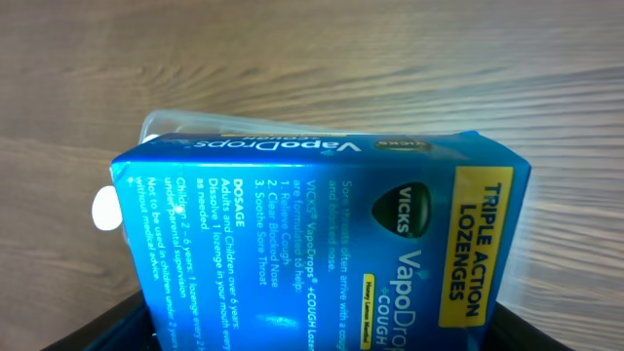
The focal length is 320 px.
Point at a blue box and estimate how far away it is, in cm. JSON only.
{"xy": [319, 242], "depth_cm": 6.0}
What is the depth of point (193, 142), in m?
0.065
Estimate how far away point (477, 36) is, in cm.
29.8
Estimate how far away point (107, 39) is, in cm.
46.6
